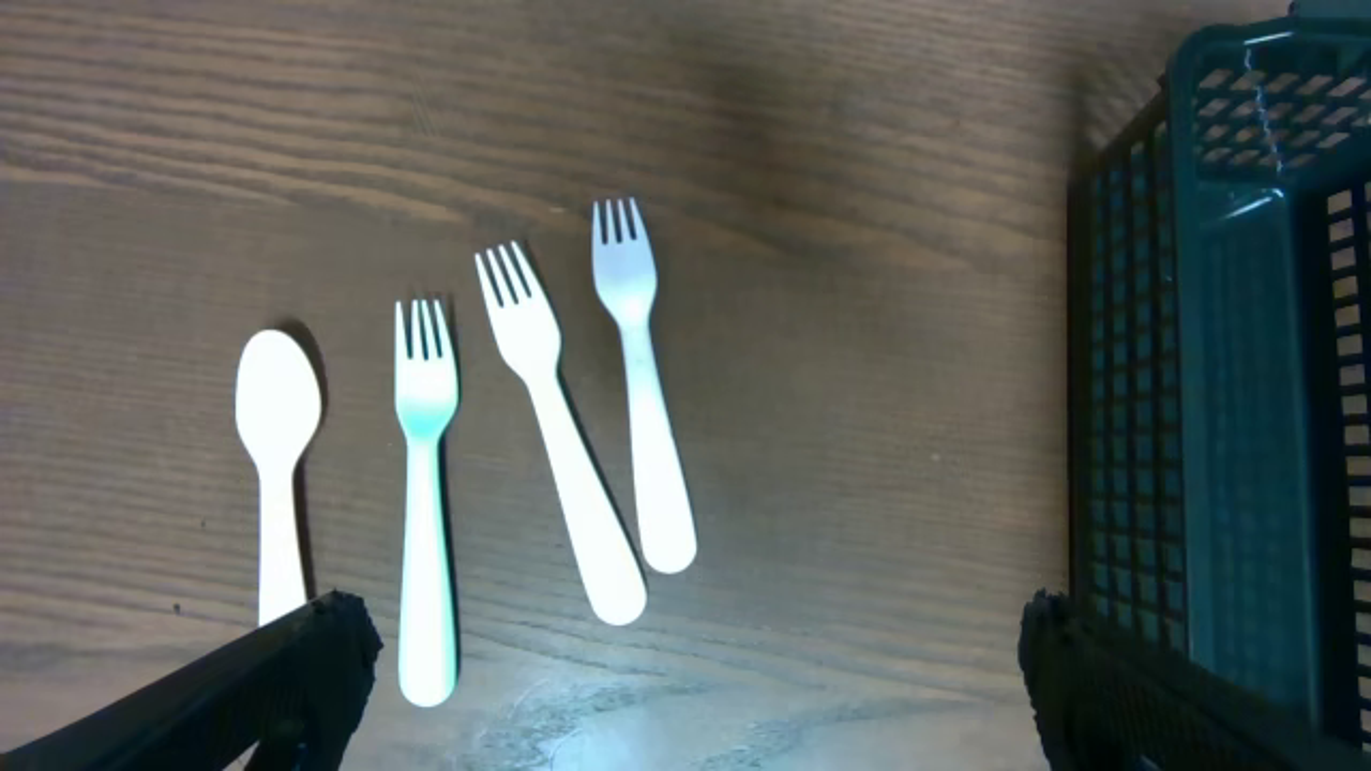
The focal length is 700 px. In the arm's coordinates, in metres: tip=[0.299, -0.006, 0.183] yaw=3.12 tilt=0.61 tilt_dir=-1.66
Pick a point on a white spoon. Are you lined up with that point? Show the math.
White spoon: at (279, 386)
Spot straight below the gripper: (666, 539)
Error right in the image ≈ -0.159 m
Error up in the image ≈ 0.060 m
Image right, in the arm's axes = (cos(yaw), sin(yaw)) = (cos(3.12), sin(3.12)) = (-1.000, 0.022)
Image up, in the arm's axes = (-sin(yaw), cos(yaw)) = (-0.022, -1.000)
Move = error right × image right + error up × image up = -0.159 × (-1.000, 0.022) + 0.060 × (-0.022, -1.000) = (0.158, -0.063) m
Target = tip + move = (0.299, -0.006) + (0.158, -0.063) = (0.457, -0.069) m
Distance to move = √(0.158² + (-0.063)²) = 0.170 m
Lined up (within 0.02 m)? 0.170 ≥ 0.02, so no
